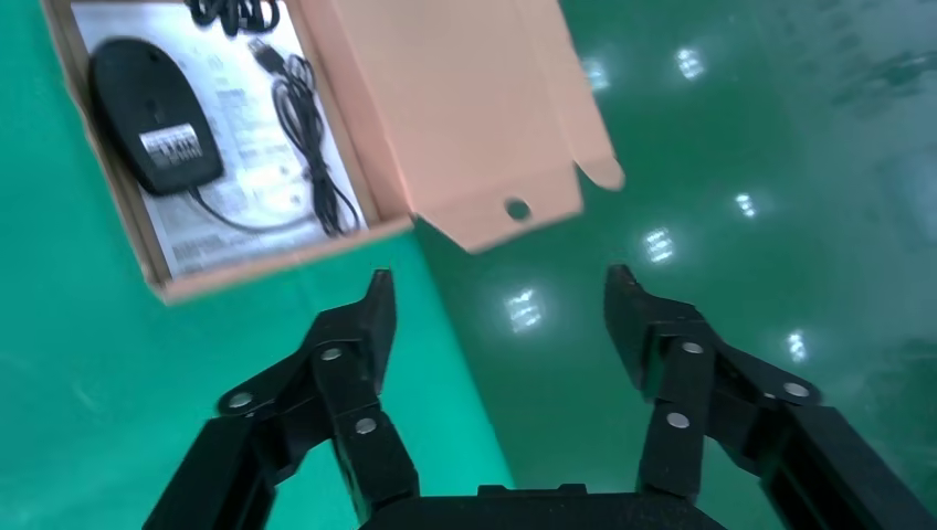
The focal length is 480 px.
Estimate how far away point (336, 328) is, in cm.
11.9
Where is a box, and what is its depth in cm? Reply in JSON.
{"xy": [463, 116], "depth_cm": 43.0}
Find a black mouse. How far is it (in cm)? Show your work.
Pixel: (147, 109)
Endpoints: (108, 136), (193, 93)
Size in the image = √((193 - 108)² + (136 - 93)²) = 95 px
Real size ≈ 6.4 cm
Depth = focal length · real size / size in the image = 480 · 6.4 / 95 = 32.3 cm
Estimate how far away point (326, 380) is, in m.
0.101
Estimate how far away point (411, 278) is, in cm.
43.1
